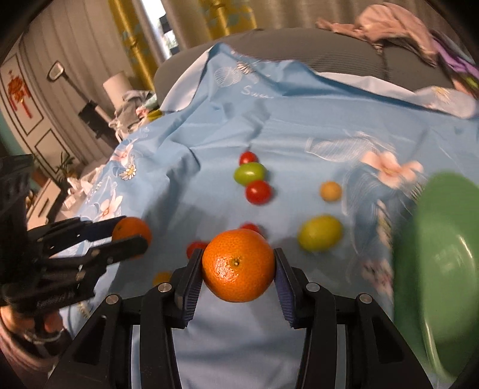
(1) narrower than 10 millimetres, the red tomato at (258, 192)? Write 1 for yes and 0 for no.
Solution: 0
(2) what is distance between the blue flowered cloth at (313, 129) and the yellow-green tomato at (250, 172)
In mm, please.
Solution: 161
